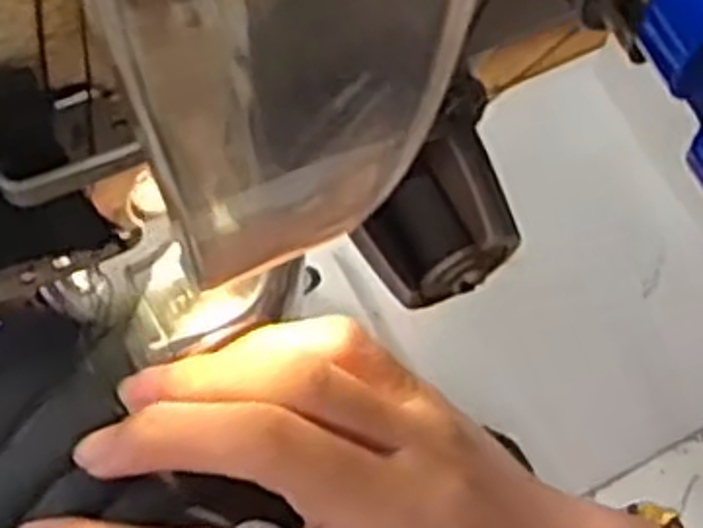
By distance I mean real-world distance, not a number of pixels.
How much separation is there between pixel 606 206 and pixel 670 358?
7.6cm

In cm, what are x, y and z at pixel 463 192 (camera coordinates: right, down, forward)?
(1.4, -0.9, 14.1)

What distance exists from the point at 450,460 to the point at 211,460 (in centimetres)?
5.7

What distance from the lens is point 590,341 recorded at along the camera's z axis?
49.4cm

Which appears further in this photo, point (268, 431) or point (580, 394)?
point (580, 394)

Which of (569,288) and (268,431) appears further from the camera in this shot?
(569,288)

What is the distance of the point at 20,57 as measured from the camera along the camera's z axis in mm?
126

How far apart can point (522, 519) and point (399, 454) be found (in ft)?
0.155

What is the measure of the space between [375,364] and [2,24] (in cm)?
15.4

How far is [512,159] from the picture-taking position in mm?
503

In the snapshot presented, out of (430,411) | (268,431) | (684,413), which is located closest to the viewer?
(268,431)

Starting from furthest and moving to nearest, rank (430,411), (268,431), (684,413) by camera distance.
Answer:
(684,413), (430,411), (268,431)

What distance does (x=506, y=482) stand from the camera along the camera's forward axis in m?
0.274

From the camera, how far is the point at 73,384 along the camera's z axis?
0.265 m

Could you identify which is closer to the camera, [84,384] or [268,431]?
[268,431]

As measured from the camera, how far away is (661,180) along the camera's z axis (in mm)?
521

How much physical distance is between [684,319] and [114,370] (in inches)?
12.13

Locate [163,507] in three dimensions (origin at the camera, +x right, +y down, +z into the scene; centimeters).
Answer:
(-4.3, 5.5, 25.6)

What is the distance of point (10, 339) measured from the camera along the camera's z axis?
0.259 m

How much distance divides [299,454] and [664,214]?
33.1 cm

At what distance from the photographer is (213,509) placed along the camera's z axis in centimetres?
25.5

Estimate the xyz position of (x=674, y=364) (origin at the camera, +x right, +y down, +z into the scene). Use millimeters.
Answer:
(145, 45, 492)

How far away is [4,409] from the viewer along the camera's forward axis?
259 mm
